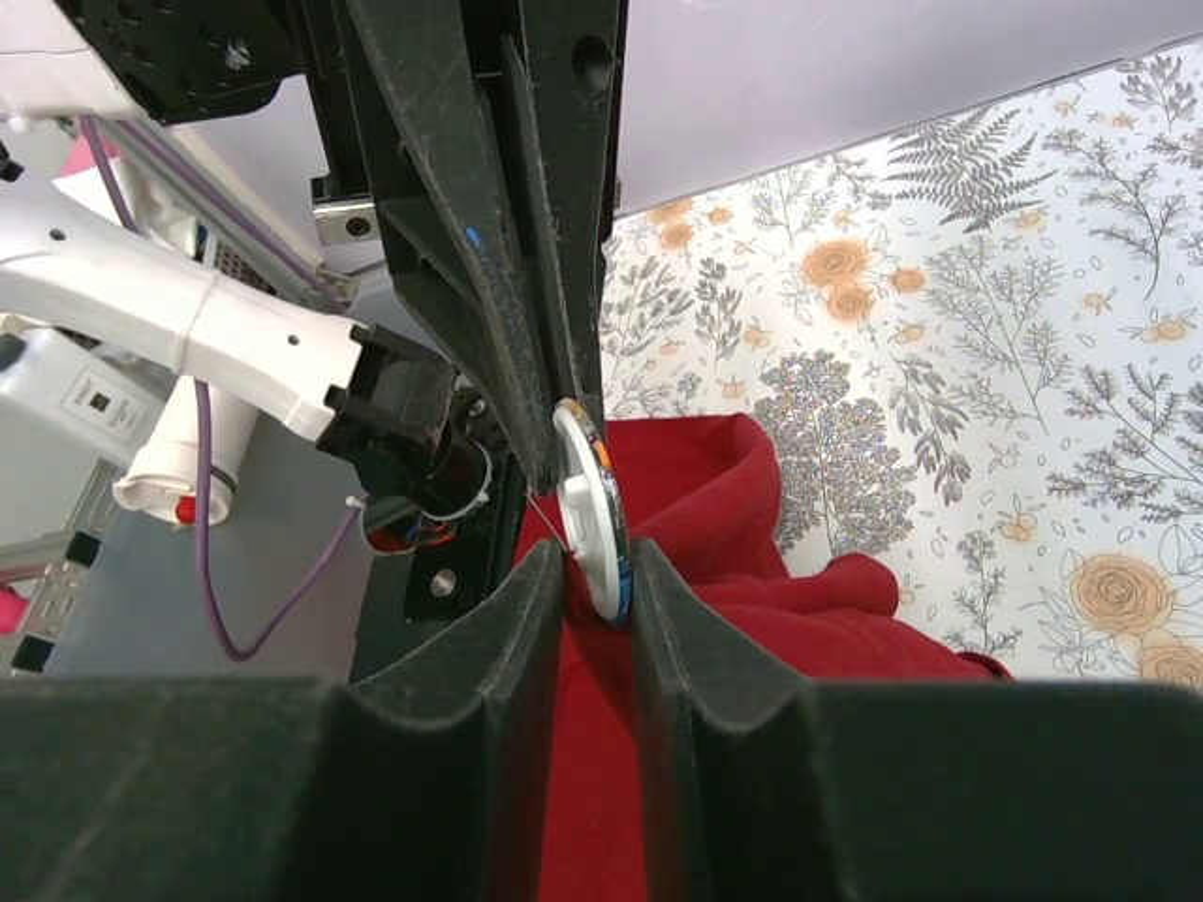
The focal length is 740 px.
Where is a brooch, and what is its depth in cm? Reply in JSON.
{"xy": [589, 504], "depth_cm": 13.1}
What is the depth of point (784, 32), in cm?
56.4
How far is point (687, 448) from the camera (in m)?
0.488
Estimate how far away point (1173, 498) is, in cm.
35.3
